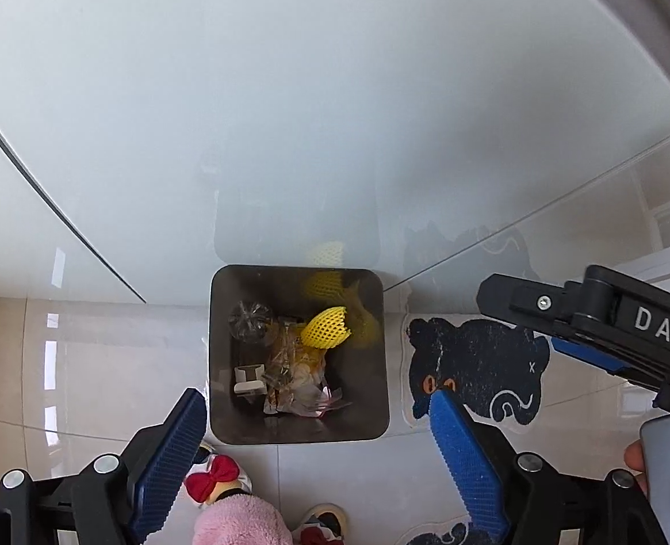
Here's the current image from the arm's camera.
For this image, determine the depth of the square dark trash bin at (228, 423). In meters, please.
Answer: 0.347 meters
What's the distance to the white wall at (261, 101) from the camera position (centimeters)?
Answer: 14.7 centimeters
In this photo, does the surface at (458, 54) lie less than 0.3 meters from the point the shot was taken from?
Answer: yes
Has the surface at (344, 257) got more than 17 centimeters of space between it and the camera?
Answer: yes
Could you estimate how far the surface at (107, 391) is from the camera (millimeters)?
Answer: 579 millimeters
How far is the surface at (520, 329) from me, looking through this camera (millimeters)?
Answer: 934 millimeters
